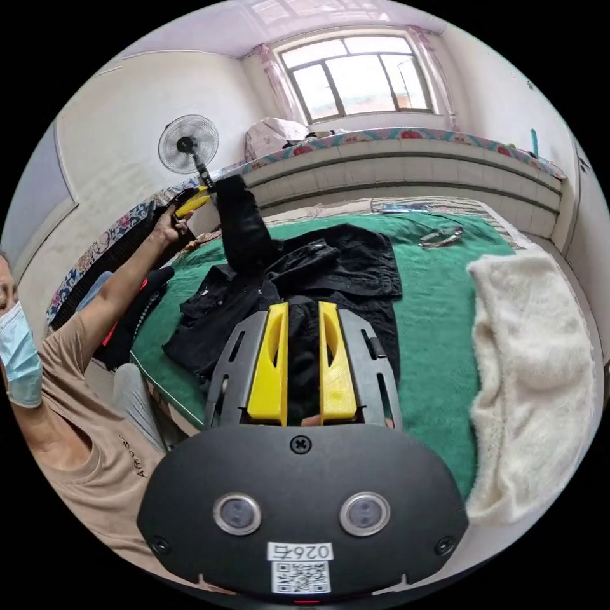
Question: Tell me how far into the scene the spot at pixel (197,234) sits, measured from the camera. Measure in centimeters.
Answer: Approx. 142.0 centimeters.

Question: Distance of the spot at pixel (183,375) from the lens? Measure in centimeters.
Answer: Approx. 36.8 centimeters.

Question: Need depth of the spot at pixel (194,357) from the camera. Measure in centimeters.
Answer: Approx. 37.8 centimeters.

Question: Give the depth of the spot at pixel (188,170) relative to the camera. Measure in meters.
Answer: Approx. 0.974 meters.

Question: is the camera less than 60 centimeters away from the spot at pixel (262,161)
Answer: No.

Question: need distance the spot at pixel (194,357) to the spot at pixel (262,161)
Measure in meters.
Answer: Approx. 1.574 meters.

